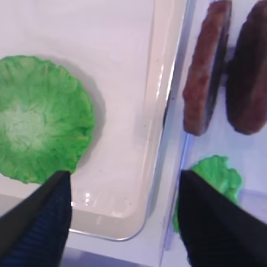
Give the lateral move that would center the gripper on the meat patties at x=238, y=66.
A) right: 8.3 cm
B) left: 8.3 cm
A
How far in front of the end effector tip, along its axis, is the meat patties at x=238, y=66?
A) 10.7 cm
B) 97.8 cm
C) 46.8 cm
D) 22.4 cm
A
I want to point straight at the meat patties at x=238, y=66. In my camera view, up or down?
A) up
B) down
A
